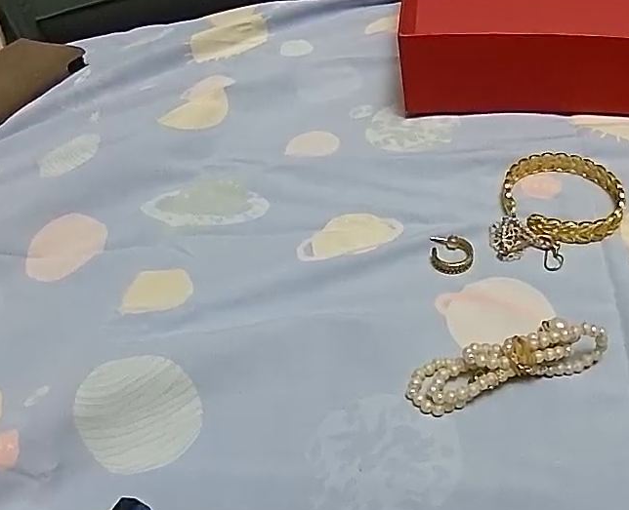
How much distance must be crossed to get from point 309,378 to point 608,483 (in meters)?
0.109

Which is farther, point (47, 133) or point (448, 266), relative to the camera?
point (47, 133)

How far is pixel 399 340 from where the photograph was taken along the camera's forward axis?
0.716 ft

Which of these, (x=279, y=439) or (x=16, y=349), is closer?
(x=279, y=439)

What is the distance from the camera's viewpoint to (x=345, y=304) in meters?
0.237

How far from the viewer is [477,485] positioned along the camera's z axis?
0.557ft

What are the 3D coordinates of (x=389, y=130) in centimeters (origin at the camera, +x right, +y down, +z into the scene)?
(4.0, -7.0, 32.9)

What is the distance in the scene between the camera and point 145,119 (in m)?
0.398

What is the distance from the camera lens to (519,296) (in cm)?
22.3

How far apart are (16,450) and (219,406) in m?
0.080

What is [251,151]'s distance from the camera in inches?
13.30

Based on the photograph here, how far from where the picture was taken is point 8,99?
481 millimetres

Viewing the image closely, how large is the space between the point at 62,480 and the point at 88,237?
14.4 centimetres

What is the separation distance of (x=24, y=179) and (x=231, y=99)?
5.95 inches

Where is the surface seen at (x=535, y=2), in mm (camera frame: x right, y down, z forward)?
(172, -214, 446)

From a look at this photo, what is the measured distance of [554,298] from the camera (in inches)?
8.59

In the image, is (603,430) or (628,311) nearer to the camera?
(603,430)
